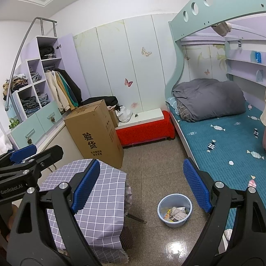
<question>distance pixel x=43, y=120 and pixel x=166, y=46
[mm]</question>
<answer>That's roughly 1778 millimetres.</answer>
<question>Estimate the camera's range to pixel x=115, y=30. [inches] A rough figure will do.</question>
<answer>51 inches from the camera.</answer>
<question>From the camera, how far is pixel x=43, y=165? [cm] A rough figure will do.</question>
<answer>It's 10 centimetres away.</answer>
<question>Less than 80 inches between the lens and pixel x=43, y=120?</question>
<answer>yes</answer>
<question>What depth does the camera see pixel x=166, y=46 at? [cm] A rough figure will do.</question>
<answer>Roughly 139 centimetres from the viewpoint.</answer>
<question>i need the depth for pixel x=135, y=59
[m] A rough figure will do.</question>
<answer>I'd estimate 1.52 metres.</answer>
